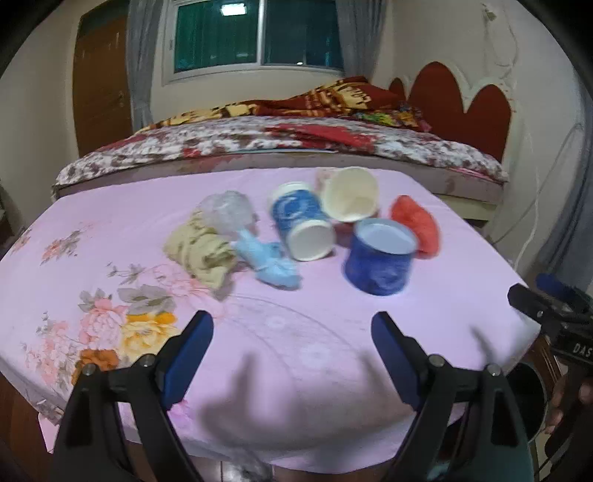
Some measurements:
Let me know the depth of the blue cup at pixel (x=302, y=226). Measure in metres. Digits only.
0.233
Estimate depth: the dark blue paper tub at pixel (x=380, y=257). Measure in metres. Digits only.
0.203
depth from camera for the beige cloth at pixel (x=202, y=251)
Measure in metres. Digits only.
0.210
Seen from the camera, which is farther off, the cream cup at pixel (x=350, y=200) or the pink tablecloth at pixel (x=111, y=230)?
pink tablecloth
depth check: the red plastic bag at pixel (x=415, y=224) vs the bed at pixel (x=296, y=148), which is farther
bed
I need to know: is the light blue wad at pixel (x=268, y=263) over 0.17 metres from the camera? (yes/no)
Yes.
Is the camera more than 0.12 metres away from pixel (x=344, y=188)? (yes/no)
Yes.
